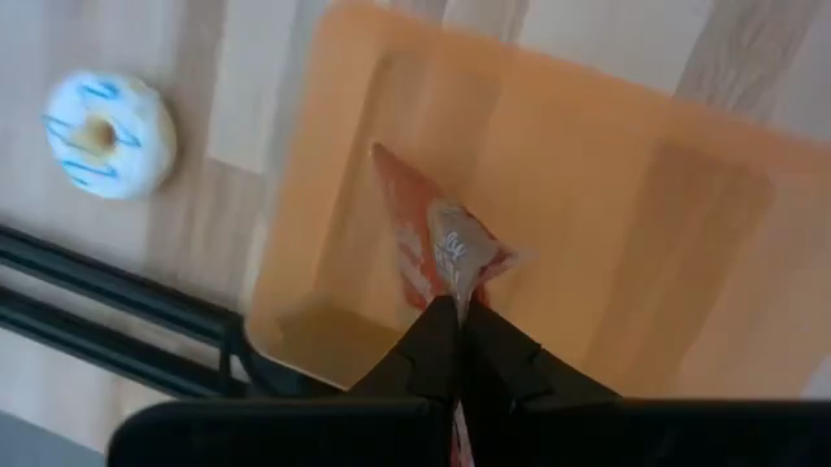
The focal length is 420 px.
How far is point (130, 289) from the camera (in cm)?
29.4
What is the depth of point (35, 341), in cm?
32.5
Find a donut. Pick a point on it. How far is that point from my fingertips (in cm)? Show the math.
Where the fingertips would meet: pixel (457, 311), depth ≈ 11.0 cm
Donut: pixel (108, 123), depth ≈ 26.2 cm
Ahead = object depth - fingertip depth = 26.2 - 11.0 = 15.2 cm
Right of the fingertips ≈ -20.6 cm
Down from the fingertips ≈ -9.1 cm
Straight-line distance = sqrt(ahead^2 + right^2 + down^2) = sqrt(15.2^2 + (-20.6)^2 + (-9.1)^2) = 27.2 cm
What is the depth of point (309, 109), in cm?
25.6
